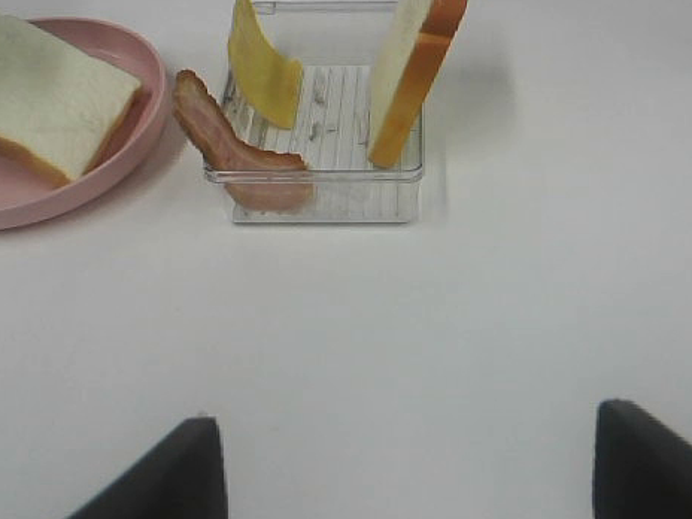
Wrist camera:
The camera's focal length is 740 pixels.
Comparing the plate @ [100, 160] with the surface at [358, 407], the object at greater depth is the plate @ [100, 160].
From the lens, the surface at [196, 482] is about 10.4 cm away.
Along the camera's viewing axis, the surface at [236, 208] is 47.4 cm out.
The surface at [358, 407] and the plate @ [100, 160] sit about 26.2 cm from each other.
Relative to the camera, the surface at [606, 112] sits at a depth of 52.5 cm.
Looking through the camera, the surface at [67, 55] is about 52.6 cm away.
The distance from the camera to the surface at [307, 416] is 38.8 cm.
